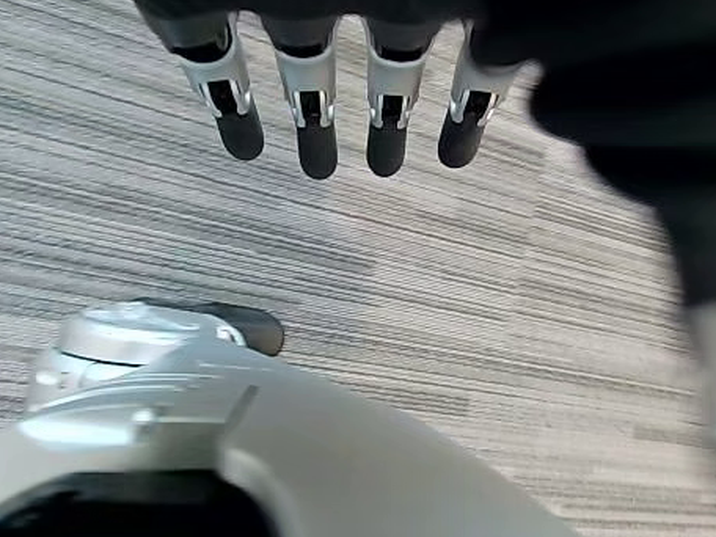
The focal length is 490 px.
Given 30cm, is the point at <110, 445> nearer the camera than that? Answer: yep
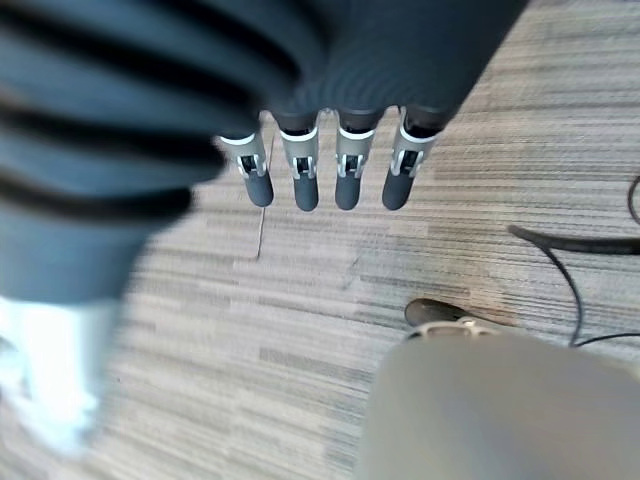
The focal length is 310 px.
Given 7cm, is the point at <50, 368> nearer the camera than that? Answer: nope
